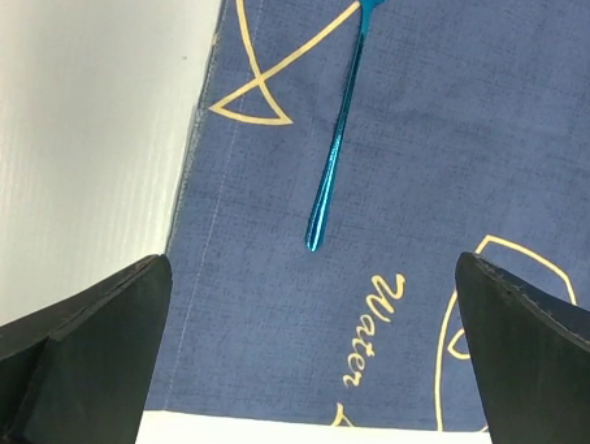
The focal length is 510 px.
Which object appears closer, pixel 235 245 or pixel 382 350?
pixel 235 245

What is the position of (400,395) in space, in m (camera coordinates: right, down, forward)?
(0.078, 0.127, 0.374)

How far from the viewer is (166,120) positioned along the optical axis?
0.293 metres

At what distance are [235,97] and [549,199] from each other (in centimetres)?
24.5

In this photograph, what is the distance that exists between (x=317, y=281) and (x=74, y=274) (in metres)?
0.148

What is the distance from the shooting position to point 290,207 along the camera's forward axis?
1.059 feet

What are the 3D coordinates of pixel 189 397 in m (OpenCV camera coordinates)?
(-0.067, 0.112, 0.329)

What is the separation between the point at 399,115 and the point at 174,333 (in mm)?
200

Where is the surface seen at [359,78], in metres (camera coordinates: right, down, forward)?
(0.041, -0.091, 0.317)

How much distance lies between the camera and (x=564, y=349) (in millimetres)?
84

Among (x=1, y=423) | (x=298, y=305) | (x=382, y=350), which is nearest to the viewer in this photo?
(x=1, y=423)

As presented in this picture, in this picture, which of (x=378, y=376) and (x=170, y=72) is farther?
(x=378, y=376)

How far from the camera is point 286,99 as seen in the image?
0.306 metres

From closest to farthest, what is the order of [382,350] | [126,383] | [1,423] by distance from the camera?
[1,423] → [126,383] → [382,350]

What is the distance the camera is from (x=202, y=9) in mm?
286

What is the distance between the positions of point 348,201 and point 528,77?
0.158 m

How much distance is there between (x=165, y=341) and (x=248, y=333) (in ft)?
0.171

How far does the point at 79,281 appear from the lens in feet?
0.978

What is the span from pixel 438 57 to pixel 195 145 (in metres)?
0.168

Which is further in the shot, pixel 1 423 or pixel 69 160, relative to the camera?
pixel 69 160

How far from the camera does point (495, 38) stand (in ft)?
1.106

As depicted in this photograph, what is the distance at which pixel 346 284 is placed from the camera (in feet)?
1.126

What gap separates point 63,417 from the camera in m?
0.090
